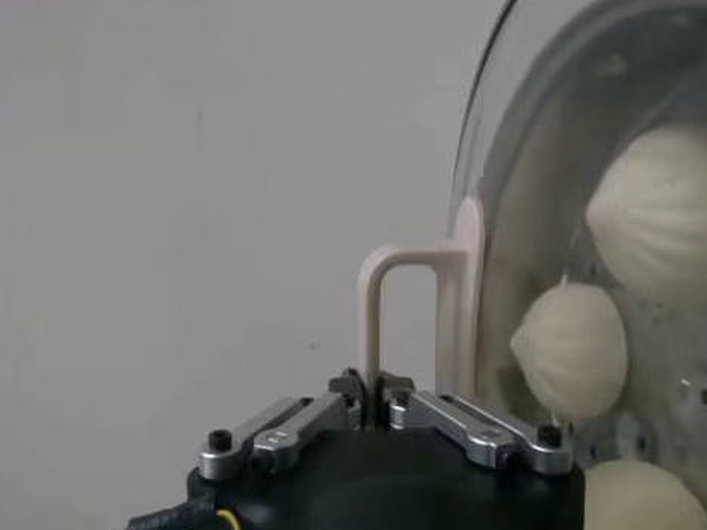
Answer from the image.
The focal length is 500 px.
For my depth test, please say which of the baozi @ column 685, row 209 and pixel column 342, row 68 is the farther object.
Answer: I'd go with pixel column 342, row 68.
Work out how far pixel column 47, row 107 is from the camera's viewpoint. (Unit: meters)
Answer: 0.503 m or so.
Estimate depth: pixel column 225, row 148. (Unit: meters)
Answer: It's 0.515 m away.
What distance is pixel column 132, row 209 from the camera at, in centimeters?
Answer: 51.2 cm, roughly.
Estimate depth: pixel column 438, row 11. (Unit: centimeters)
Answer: Its depth is about 52.5 cm.
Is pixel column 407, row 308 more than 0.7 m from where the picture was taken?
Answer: no
